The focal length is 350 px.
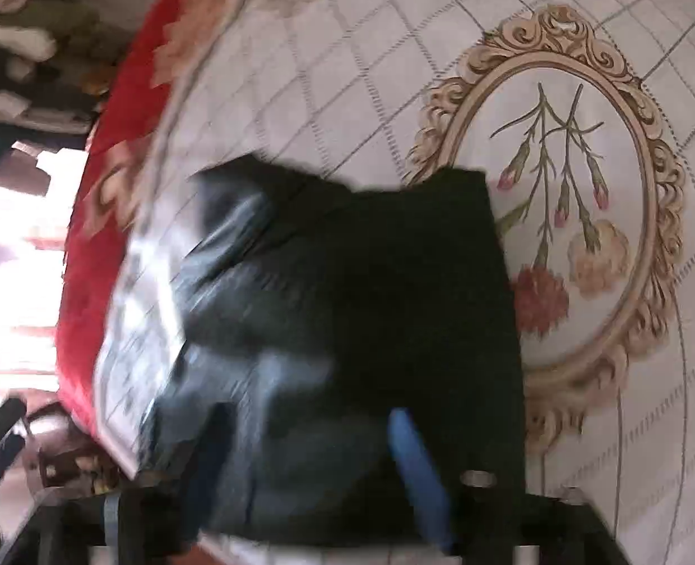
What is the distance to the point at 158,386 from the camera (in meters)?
0.351

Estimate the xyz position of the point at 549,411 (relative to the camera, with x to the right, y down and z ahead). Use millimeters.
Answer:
(133, 78, 181)

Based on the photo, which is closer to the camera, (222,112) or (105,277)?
(222,112)

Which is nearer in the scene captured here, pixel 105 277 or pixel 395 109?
pixel 395 109

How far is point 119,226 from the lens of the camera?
43.1 centimetres

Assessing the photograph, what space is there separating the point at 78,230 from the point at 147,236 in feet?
0.902

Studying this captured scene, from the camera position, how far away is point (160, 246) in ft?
1.222

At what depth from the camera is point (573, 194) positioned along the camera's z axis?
7.47 inches

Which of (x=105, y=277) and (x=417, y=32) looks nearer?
(x=417, y=32)

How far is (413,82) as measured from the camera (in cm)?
24.8

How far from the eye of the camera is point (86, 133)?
1028 mm

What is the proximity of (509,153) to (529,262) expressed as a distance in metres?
0.079

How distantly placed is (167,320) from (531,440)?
0.376 meters

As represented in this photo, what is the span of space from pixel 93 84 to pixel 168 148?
5.325 ft

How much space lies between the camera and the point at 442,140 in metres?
0.235

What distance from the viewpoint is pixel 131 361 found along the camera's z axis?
1.274 ft

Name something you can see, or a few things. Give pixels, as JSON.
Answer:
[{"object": "black leather garment", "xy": [371, 306]}]

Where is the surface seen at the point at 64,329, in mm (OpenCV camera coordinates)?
(-546, 75, 492)
